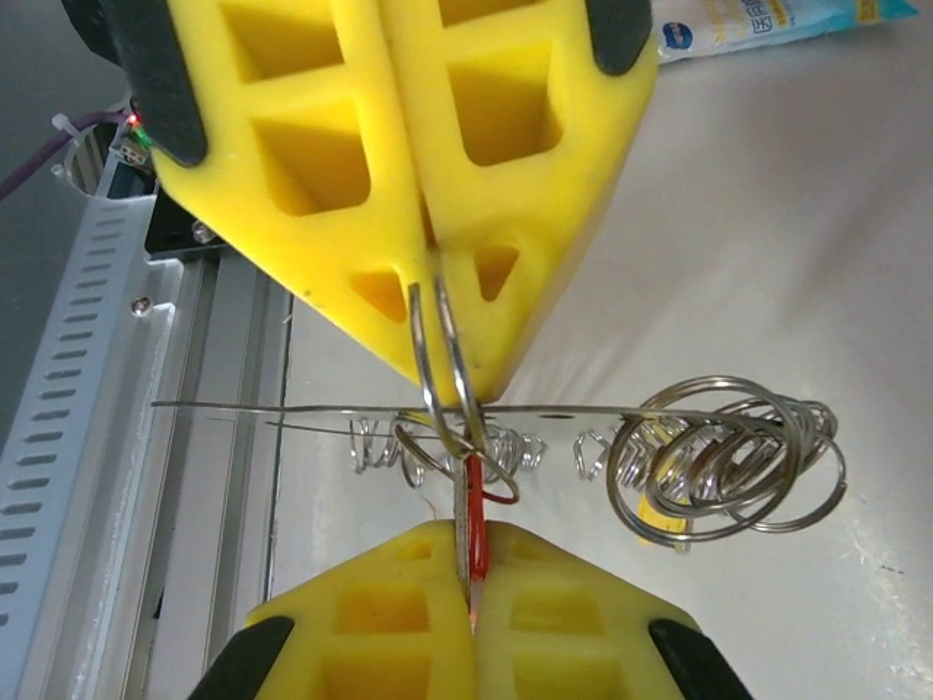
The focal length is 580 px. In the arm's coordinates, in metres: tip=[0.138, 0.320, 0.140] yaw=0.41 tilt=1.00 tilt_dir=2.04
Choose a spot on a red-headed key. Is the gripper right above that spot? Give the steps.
Red-headed key: pixel (473, 528)
Going straight down, the gripper lands at: (497, 623)
Error right in the image: about 0.002 m
Error up in the image: about -0.001 m
Image right, in the arm's axes = (cos(yaw), sin(yaw)) = (cos(0.41), sin(0.41)) = (0.917, 0.399)
Image up, in the arm's axes = (-sin(yaw), cos(yaw)) = (-0.399, 0.917)
Move = error right * image right + error up * image up = 0.002 * (0.917, 0.399) + (-0.001) * (-0.399, 0.917) = (0.002, 0.000) m
Target = tip + move = (0.138, 0.320) + (0.002, 0.000) = (0.140, 0.320) m
Length of the move = sqrt(0.002^2 + 0.000^2) = 0.002 m
Lined up (within 0.02 m)? 0.002 < 0.02, so yes
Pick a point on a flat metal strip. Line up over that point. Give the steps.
Flat metal strip: pixel (292, 410)
Going straight down, the gripper lands at: (497, 623)
Error right in the image: about -0.090 m
Error up in the image: about 0.086 m
Image right, in the arm's axes = (cos(yaw), sin(yaw)) = (cos(0.41), sin(0.41)) = (0.917, 0.399)
Image up, in the arm's axes = (-sin(yaw), cos(yaw)) = (-0.399, 0.917)
Move = error right * image right + error up * image up = -0.090 * (0.917, 0.399) + 0.086 * (-0.399, 0.917) = (-0.117, 0.043) m
Target = tip + move = (0.138, 0.320) + (-0.117, 0.043) = (0.021, 0.363) m
Length of the move = sqrt((-0.117)^2 + 0.043^2) = 0.125 m
Lined up to begin with (within 0.02 m)? 0.125 >= 0.02, so no
